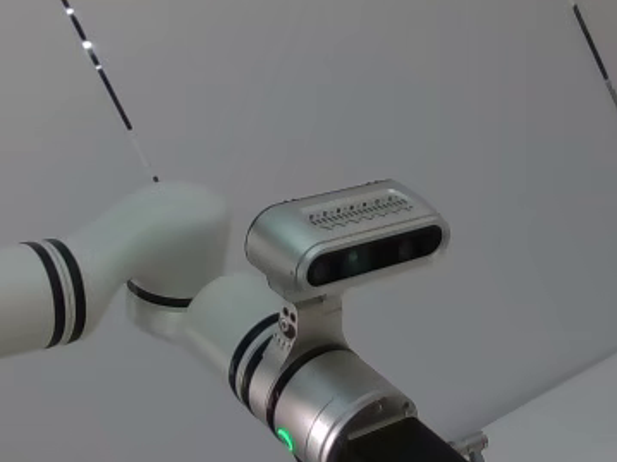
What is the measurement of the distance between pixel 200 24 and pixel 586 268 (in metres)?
0.407

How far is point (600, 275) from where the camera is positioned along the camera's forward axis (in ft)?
3.121

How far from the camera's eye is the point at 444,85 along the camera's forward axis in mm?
918

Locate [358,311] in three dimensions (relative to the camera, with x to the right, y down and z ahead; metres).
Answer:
(0.043, 0.070, 0.896)

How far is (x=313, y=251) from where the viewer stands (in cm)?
46.0

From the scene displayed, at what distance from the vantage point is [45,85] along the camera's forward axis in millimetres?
844

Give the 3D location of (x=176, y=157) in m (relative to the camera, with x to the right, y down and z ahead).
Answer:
(-0.109, -0.061, 0.864)

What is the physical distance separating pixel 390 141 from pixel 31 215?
1.007 ft

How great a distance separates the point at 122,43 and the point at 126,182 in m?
0.112

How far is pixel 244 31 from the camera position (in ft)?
2.885

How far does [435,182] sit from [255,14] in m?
0.211

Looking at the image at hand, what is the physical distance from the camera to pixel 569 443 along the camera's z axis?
0.777m

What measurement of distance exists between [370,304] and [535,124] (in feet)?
0.730

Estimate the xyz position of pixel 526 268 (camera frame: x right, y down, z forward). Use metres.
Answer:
(0.197, 0.034, 0.934)

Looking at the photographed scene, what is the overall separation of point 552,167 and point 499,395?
21.2 cm

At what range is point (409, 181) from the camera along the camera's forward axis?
90.9 cm

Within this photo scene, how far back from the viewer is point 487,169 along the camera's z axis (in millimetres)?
926

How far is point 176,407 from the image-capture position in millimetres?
854
